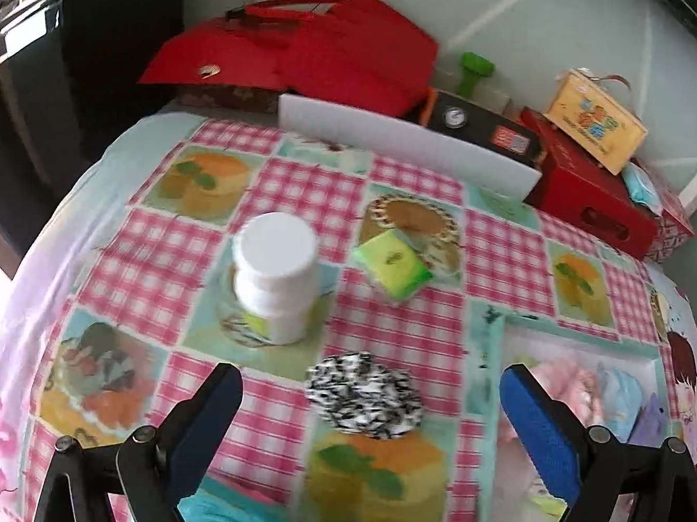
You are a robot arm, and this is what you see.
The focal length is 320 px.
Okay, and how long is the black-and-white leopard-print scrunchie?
3.2 inches
